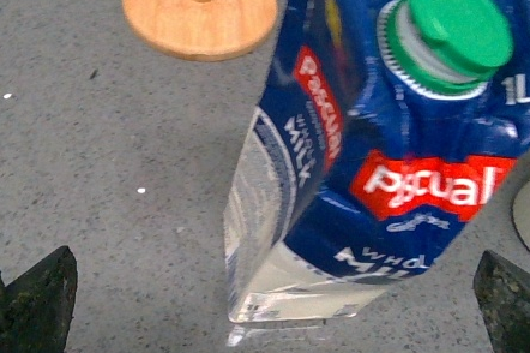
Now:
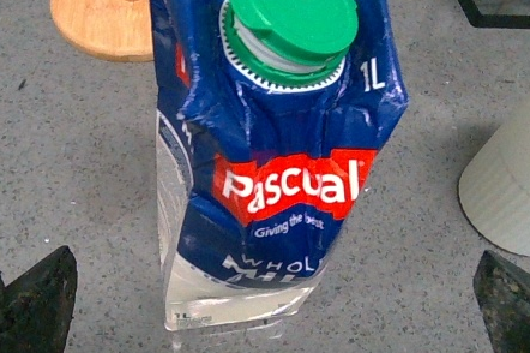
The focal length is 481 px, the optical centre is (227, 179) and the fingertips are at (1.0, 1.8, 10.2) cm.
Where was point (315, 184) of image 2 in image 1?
[444, 187]
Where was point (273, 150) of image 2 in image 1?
[415, 152]
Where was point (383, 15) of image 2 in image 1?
out of view
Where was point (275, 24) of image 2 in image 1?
[450, 36]
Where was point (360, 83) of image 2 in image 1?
[501, 96]
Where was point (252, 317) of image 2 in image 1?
[314, 316]
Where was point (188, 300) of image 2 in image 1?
[269, 292]
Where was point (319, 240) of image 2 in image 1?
[439, 240]
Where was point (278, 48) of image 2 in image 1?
[448, 58]
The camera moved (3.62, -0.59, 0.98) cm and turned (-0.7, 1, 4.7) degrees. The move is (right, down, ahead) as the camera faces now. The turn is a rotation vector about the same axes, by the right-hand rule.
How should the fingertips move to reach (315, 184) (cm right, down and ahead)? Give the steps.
Match in image 1: (444, 187)
Lens distortion: small
With the camera's turn undone = (444, 187) rotated by (0.7, -1, -4.7) degrees = (434, 164)
Disparity in x = 434 − 315 = 119 px
Pixels from centre = 434 − 227 = 207 px
Depth = (focal length × move right − pixels from centre × move ahead) / disparity = (481 × 3.62 − 207 × 0.98) / 119 = (1741.22 − 202.86) / 119 = 1538.36 / 119 = 12.9 cm
Right of the camera = (x − centre x) × depth / focal length = (315 − 227) × 12.9 / 481 = 2.4 cm
Down from the camera = (y − centre y) × depth / focal length = (184 − 179) × 12.9 / 481 = 0.1 cm
Offset = (right, down, depth) − fingertips = (2.4, 0.1, 12.9) − (1.0, 1.8, 10.2) = (1.4, -1.7, 2.7) cm
Between the fingers? no
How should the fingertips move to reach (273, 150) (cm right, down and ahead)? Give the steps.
Match in image 1: (415, 152)
Lens distortion: small
With the camera's turn undone = (415, 152) rotated by (0.7, -1, -4.7) degrees = (403, 131)
Disparity in x = 403 − 273 = 130 px
Pixels from centre = 403 − 227 = 176 px
Depth = (focal length × move right − pixels from centre × move ahead) / disparity = (481 × 3.62 − 176 × 0.98) / 130 = (1741.22 − 172.48) / 130 = 1568.74 / 130 = 12.1 cm
Right of the camera = (x − centre x) × depth / focal length = (273 − 227) × 12.1 / 481 = 1.2 cm
Down from the camera = (y − centre y) × depth / focal length = (150 − 179) × 12.1 / 481 = -0.7 cm
Offset = (right, down, depth) − fingertips = (1.2, -0.7, 12.1) − (1.0, 1.8, 10.2) = (0.2, -2.5, 1.9) cm
Between the fingers? no
